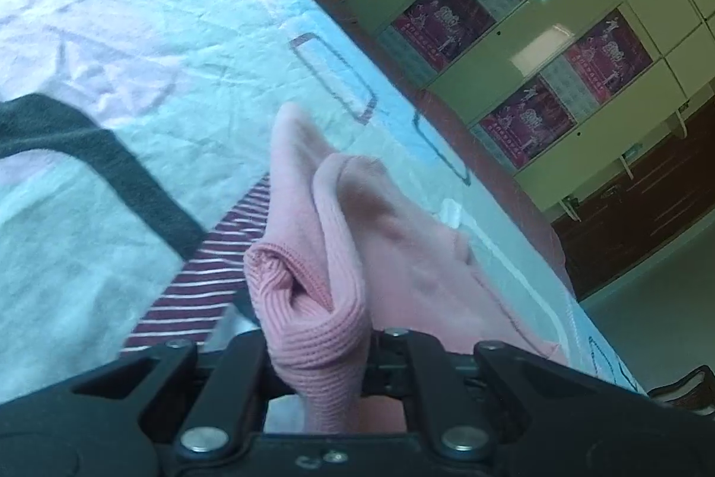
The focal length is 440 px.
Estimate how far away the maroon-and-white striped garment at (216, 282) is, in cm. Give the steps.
Actual span ≈ 2.3 cm
Edges: (189, 260), (233, 296)
Span in the image = √((233 - 189)² + (296 - 260)²) = 57 px
Distance = focal length × actual span / span in the image = 440 × 2.3 / 57 = 17.8 cm
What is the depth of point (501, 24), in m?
2.155
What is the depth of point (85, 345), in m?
0.119
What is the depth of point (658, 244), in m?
2.938
